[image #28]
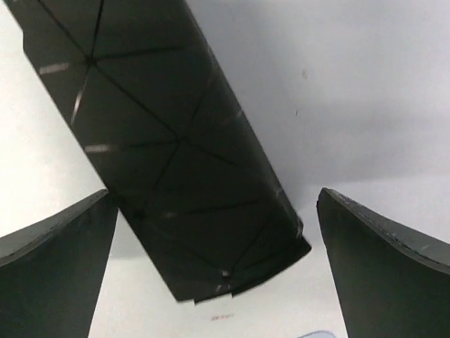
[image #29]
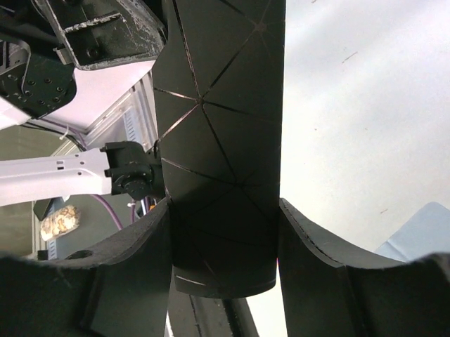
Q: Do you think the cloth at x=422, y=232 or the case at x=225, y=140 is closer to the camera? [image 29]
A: The case is the nearer one.
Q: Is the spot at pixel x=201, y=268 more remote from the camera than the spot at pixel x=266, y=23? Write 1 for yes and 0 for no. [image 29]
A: 1
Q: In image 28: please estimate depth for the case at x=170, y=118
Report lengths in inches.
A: I'd estimate 4.9 inches.
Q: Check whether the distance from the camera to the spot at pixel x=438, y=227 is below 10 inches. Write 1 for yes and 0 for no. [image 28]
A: 1
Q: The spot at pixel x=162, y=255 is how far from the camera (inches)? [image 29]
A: Roughly 4.3 inches.
